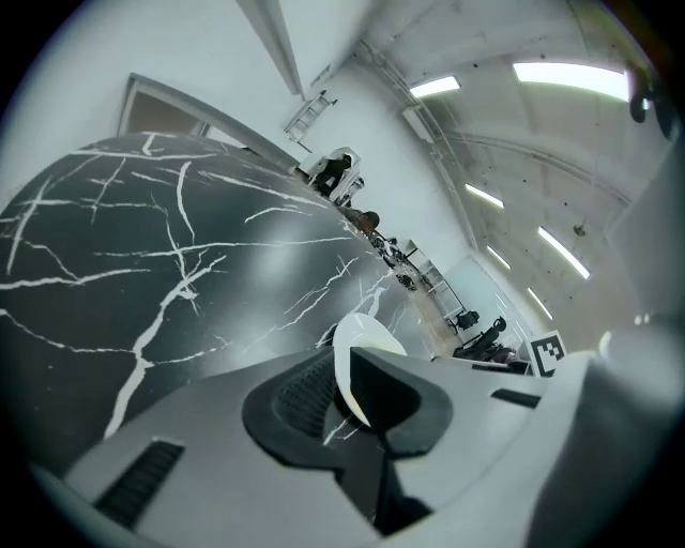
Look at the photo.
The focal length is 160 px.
Can you tell me whether the point located at (365, 332) or pixel (457, 208) is closer to the camera? -> point located at (365, 332)
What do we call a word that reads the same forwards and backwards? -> It is called a palindrome.
What's the distance between pixel (457, 208) and pixel (470, 351) (metres)? Just the number. -> 4.89
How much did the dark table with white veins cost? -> The photo can't tell
What is the distance between pixel (227, 354) and the point located at (365, 332), measured point to point (metres)? Just the number. -> 0.17
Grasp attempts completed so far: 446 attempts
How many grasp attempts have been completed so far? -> 446 attempts
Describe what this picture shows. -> A fisheye view from a gripper shows its dark jaws around a white object by a black marble-patterned table, in a white room with bright ceiling lights.
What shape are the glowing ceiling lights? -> Long, thin rectangles
